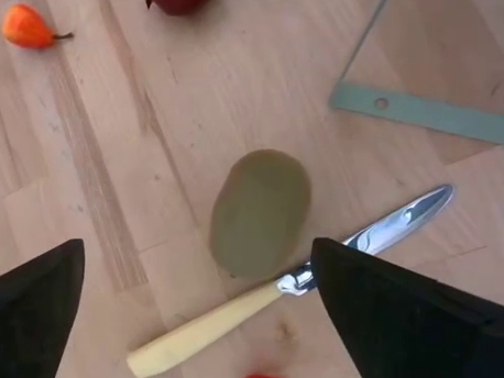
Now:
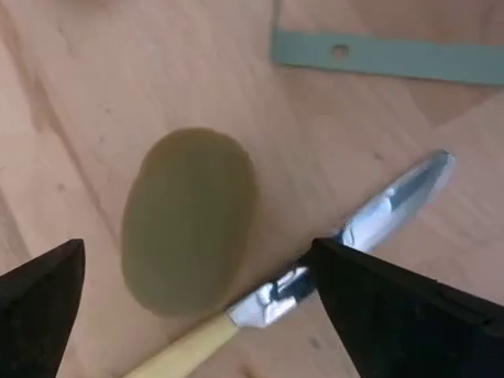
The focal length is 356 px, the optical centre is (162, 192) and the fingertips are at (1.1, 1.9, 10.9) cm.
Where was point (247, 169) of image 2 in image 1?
[304, 184]
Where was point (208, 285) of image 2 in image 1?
[268, 259]
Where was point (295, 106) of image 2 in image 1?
[344, 139]
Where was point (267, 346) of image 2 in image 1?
[300, 309]
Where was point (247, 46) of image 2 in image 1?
[312, 90]
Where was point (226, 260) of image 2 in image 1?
[284, 243]
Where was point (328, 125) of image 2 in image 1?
[366, 157]
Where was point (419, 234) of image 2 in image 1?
[420, 242]
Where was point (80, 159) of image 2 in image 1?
[174, 159]
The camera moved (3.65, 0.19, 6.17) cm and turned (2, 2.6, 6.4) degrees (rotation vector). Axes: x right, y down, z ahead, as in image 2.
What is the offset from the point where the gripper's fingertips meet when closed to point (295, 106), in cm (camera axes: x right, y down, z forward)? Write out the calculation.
Same point in image 1: (344, 139)
Lens distortion: small
With the camera's turn undone = (344, 139) rotated by (-2, -2.6, -6.4) degrees = (317, 134)
Parallax in y = 134 - 106 = 28 px
Pixels from centre = 134 - 192 = -58 px
Depth = (focal length * move down - pixels from centre * move ahead) / parallax = (356 * 0.19 - (-58) * 6.17) / 28 = (67.64 - (-357.86)) / 28 = 425.5 / 28 = 15.2 cm
Right of the camera = (x - centre x) * depth / focal length = (295 - 162) * 15.2 / 356 = 5.7 cm
Down from the camera = (y - centre y) * depth / focal length = (106 - 192) * 15.2 / 356 = -3.7 cm
Offset = (right, down, depth) - fingertips = (5.7, -3.7, 15.2) - (1.1, 1.9, 10.9) = (4.6, -5.6, 4.3) cm
Would the fingertips close on that exact spot? no
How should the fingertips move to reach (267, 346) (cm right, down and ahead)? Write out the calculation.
Same point in image 1: (300, 309)
Lens distortion: small
With the camera's turn undone = (300, 309) rotated by (-2, -2.6, -6.4) degrees = (296, 306)
Parallax in y = 306 - 346 = -40 px
Pixels from centre = 306 - 192 = 114 px
Depth = (focal length * move down - pixels from centre * move ahead) / parallax = (356 * 0.19 - 114 * 6.17) / (-40) = (67.64 - 703.38) / (-40) = -635.74 / (-40) = 15.9 cm
Right of the camera = (x - centre x) * depth / focal length = (267 - 162) * 15.9 / 356 = 4.7 cm
Down from the camera = (y - centre y) * depth / focal length = (346 - 192) * 15.9 / 356 = 6.9 cm
Offset = (right, down, depth) - fingertips = (4.7, 6.9, 15.9) - (1.1, 1.9, 10.9) = (3.6, 5.0, 5.0) cm
Would the fingertips close on that exact spot? no
